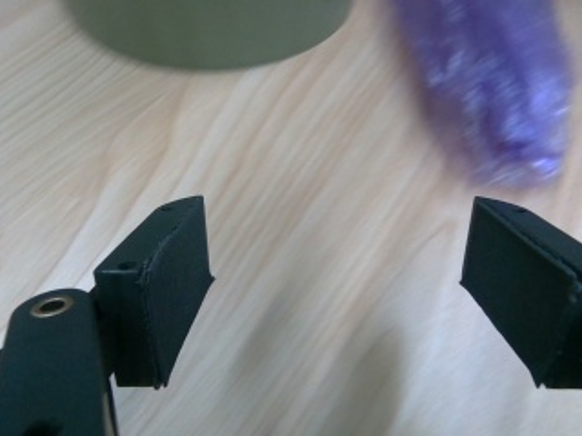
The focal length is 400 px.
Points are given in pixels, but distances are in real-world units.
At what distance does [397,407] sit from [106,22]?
7.53 inches

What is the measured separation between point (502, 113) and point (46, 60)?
21.2cm

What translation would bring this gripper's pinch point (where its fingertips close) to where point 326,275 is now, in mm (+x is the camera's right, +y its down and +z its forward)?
(-2, 18, 25)

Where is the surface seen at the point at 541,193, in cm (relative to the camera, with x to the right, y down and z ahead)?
(10.2, -1.0, 15.6)

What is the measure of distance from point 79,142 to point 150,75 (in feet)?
0.15

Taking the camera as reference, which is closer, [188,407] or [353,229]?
[188,407]

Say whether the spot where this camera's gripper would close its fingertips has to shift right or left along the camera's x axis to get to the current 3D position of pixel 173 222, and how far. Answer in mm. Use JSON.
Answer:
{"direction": "left", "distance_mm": 39}

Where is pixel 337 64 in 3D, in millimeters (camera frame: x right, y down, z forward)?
(23, -76, 194)

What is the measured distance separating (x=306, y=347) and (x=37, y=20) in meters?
0.21

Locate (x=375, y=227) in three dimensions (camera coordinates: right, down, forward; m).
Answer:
(0.032, 0.004, 0.146)

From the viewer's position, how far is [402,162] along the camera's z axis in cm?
16.2

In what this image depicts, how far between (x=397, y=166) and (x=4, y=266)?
0.486ft

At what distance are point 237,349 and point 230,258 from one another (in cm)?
3.1

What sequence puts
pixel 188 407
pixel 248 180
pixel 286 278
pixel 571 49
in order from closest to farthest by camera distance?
1. pixel 188 407
2. pixel 286 278
3. pixel 248 180
4. pixel 571 49

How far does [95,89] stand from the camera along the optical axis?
0.18 metres

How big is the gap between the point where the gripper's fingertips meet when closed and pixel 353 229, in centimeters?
3.6

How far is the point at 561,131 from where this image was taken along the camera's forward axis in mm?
174

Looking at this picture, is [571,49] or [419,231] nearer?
[419,231]

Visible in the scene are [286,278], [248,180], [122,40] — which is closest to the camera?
[286,278]

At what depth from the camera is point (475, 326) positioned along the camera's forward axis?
5.05 inches

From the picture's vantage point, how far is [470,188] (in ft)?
0.51

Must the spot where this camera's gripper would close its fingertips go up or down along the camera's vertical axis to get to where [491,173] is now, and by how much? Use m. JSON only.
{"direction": "up", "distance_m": 0.021}

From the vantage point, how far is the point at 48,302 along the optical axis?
70 millimetres

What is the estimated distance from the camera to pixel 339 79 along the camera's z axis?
0.19 meters

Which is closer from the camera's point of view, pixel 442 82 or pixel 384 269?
pixel 384 269

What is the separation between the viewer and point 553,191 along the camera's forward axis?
15.7 cm

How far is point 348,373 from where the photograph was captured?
12.0 cm
